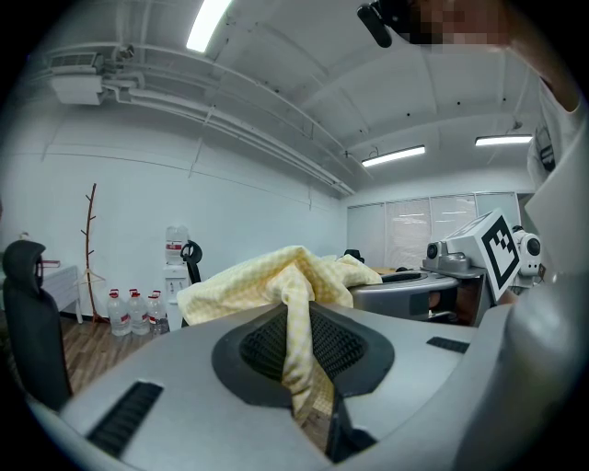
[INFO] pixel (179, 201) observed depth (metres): 1.454
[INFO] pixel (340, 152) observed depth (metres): 2.926
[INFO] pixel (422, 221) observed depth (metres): 2.389
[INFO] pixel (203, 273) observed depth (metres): 1.664
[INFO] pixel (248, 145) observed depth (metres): 2.110
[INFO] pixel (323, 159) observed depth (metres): 3.168
